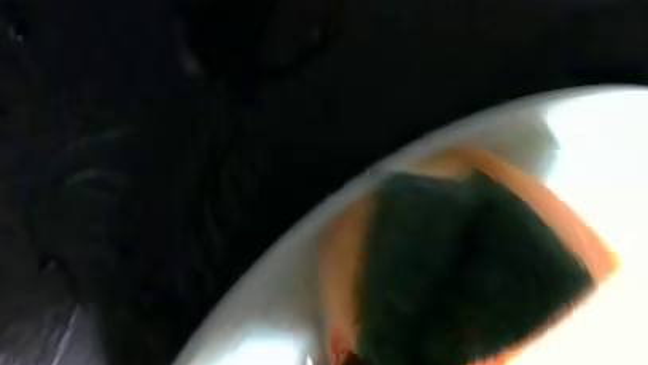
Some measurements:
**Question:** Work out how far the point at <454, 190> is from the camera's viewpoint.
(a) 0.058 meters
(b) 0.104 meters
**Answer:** b

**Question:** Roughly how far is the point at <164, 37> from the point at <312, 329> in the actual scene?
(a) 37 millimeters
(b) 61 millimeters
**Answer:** b

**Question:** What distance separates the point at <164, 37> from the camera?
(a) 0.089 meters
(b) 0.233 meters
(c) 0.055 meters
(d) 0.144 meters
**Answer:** a

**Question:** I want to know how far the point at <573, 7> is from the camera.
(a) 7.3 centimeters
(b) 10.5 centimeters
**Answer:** b

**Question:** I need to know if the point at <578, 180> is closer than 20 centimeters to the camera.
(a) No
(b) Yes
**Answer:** b

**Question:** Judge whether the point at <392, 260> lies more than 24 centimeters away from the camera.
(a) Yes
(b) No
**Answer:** b

